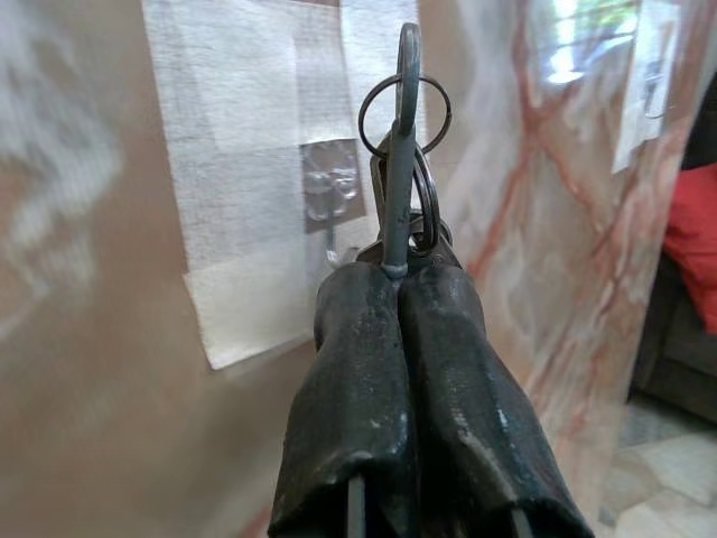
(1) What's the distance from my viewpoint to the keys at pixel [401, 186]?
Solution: Somewhere near 97 millimetres.
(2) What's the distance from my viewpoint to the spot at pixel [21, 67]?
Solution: Somewhere near 79 millimetres.
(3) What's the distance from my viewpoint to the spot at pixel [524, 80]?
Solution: Somewhere near 197 millimetres.
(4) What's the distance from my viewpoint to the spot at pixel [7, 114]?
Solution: Somewhere near 79 millimetres.
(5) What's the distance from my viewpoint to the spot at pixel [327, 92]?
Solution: Somewhere near 125 millimetres.
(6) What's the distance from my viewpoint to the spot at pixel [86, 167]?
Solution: Somewhere near 90 millimetres.
